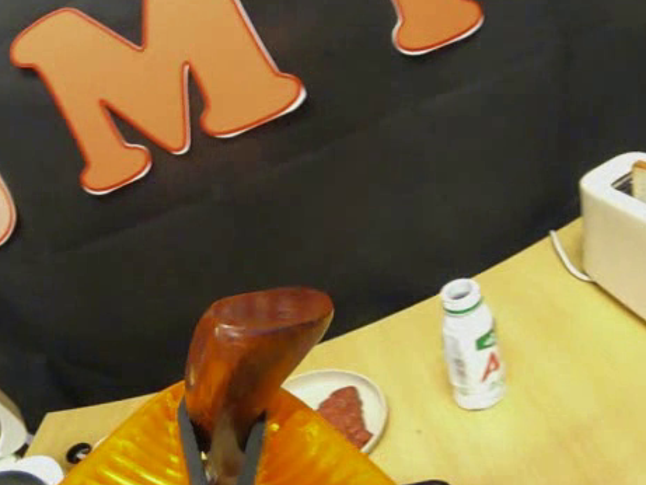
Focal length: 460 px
How far is the wooden spoon near x=251, y=352 from me, looking through this camera? Roughly is fine.
Answer:
Approx. 0.10 metres
I need to know: is the plate near x=373, y=405 over 0.4 metres from the camera?
Answer:
Yes
Along the viewing direction, how far away is the white bottle near x=472, y=344? Roughly is fine.
Answer:
Approx. 0.41 metres
